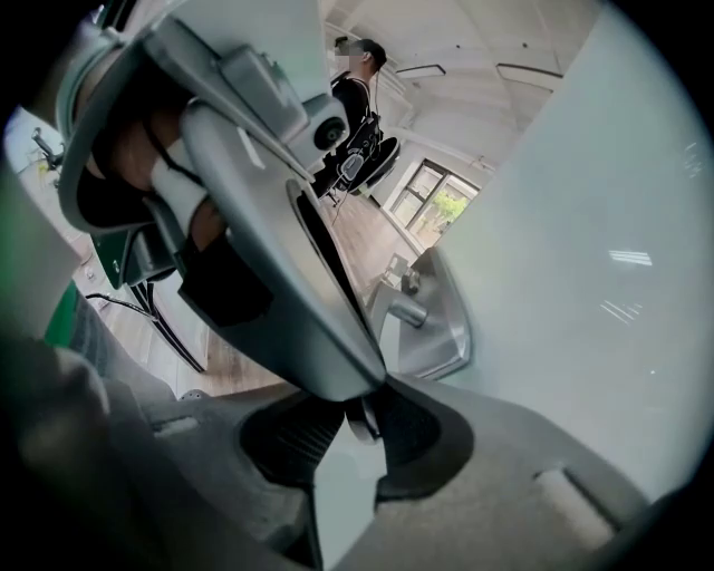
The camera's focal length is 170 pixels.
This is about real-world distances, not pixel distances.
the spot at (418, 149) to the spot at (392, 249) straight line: 2.80 m
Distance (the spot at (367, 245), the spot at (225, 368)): 2.34 m
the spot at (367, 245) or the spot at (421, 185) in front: the spot at (367, 245)
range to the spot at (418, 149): 3.37 m
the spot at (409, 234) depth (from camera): 3.79 m
